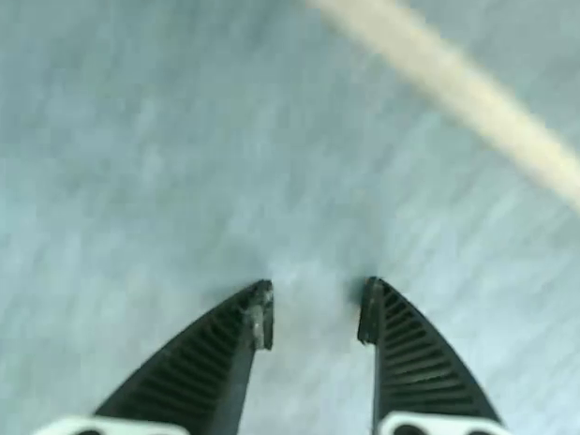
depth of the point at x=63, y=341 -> 5.9 inches
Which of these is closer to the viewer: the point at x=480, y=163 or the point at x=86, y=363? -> The point at x=480, y=163
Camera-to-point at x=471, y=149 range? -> 4.9 inches
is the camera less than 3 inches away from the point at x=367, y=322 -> No
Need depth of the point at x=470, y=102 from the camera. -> 4.7 inches
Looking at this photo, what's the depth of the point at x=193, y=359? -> 3.7 inches
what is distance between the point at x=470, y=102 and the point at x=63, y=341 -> 6.1 inches
